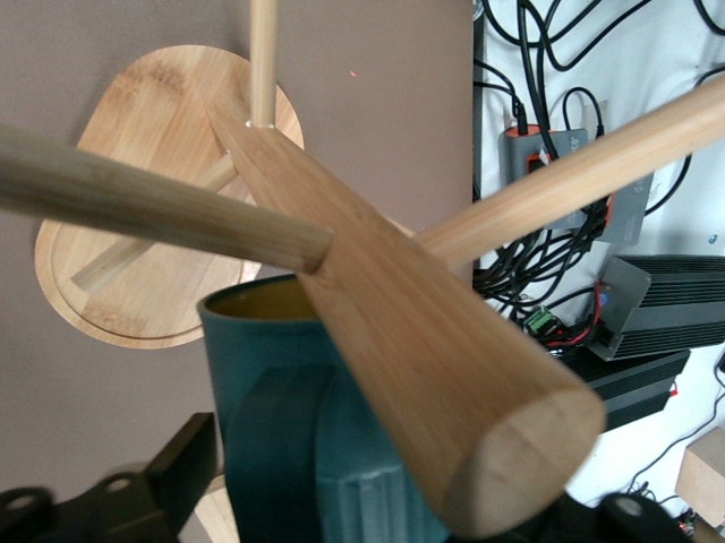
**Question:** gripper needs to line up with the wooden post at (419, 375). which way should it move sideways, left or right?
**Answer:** Right

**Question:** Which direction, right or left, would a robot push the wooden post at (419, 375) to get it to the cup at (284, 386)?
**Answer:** Left

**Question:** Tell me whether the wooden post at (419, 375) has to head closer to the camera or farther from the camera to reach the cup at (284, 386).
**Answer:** Farther

